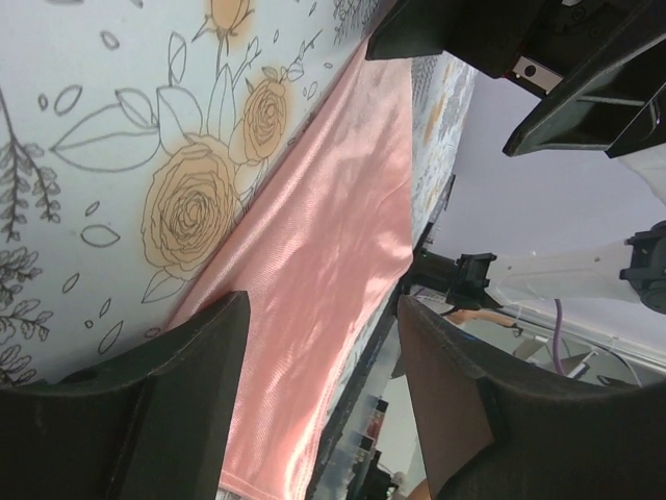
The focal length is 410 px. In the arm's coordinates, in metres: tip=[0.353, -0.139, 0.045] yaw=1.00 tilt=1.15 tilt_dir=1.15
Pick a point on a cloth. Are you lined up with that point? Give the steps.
Cloth: at (319, 247)
Going straight down, the gripper lands at: (253, 279)
Error right in the picture ≈ 0.059 m
Error up in the picture ≈ -0.030 m (measured parallel to the ground, though from here the point appears above the landing spot)
Picture right, in the arm's axes = (cos(yaw), sin(yaw)) = (cos(1.00), sin(1.00)) = (0.540, 0.841)
Picture up, in the arm's axes = (-sin(yaw), cos(yaw)) = (-0.841, 0.540)
Move = error right × picture right + error up × picture up = 0.059 × (0.540, 0.841) + (-0.030) × (-0.841, 0.540) = (0.057, 0.033) m
Target = tip + move = (0.353, -0.139) + (0.057, 0.033) = (0.410, -0.106) m
Distance to move = √(0.057² + 0.033²) = 0.066 m
Lined up (within 0.02 m)? 0.066 ≥ 0.02, so no
